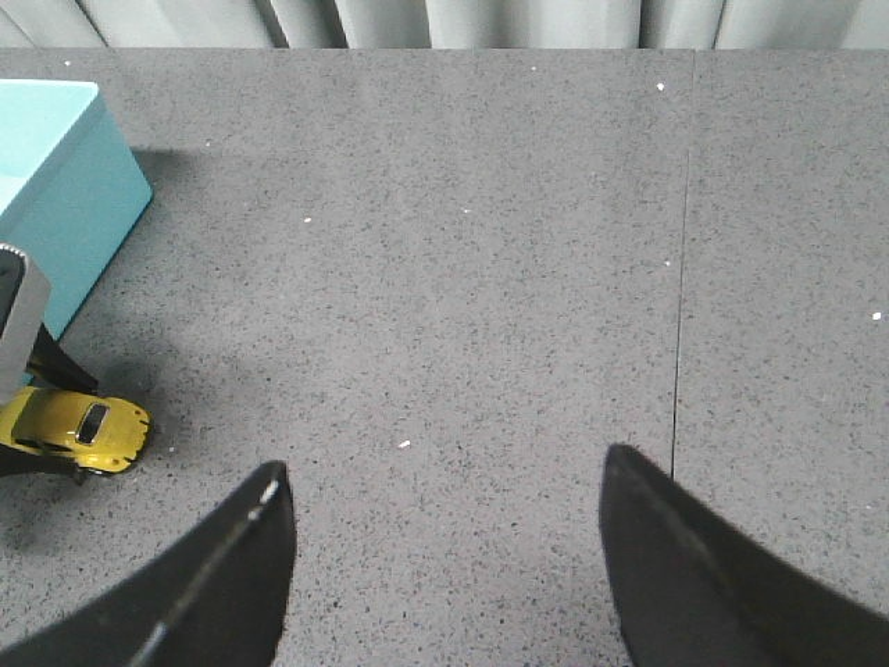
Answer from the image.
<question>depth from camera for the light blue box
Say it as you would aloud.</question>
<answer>Four hundred eighty-one millimetres.</answer>
